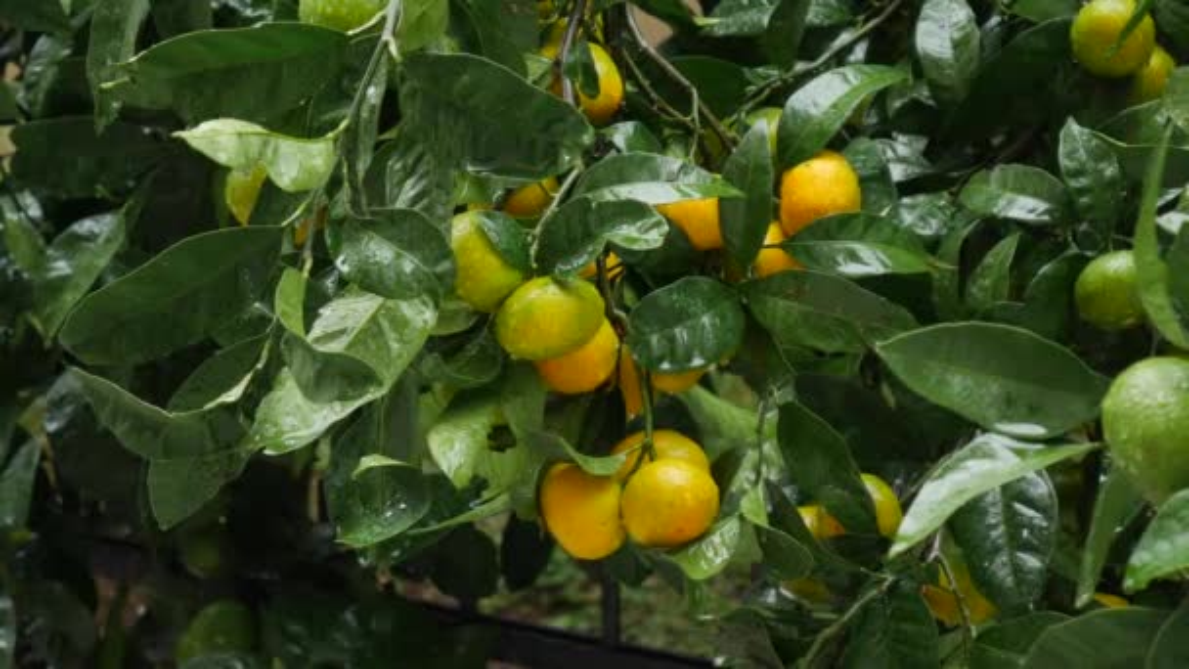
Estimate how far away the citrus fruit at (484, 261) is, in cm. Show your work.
Edges: (451, 220), (504, 300)
Actual span ≈ 5.1 cm
Span in pixels = √((504 - 451)² + (300 - 220)²) = 96 px
Focal length ≈ 3080 px
Depth = focal length × actual span / span in pixels = 3080 × 5.1 / 96 = 163.6 cm
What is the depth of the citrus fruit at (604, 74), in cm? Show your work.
Edges: (551, 85), (625, 85)
Actual span ≈ 4.4 cm
Span in pixels = 625 - 551 = 74 px
Depth = focal length × actual span / span in pixels = 3080 × 4.4 / 74 = 183.1 cm
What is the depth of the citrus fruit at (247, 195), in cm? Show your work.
Edges: (261, 166), (238, 223)
Actual span ≈ 3.6 cm
Span in pixels = √((261 - 238)² + (223 - 166)²) = 61 px
Depth = focal length × actual span / span in pixels = 3080 × 3.6 / 61 = 181.8 cm
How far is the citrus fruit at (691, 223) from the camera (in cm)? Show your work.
Edges: (657, 210), (719, 209)
Actual span ≈ 3.5 cm
Span in pixels = √((719 - 657)² + (210 - 209)²) = 62 px
Depth = focal length × actual span / span in pixels = 3080 × 3.5 / 62 = 173.9 cm
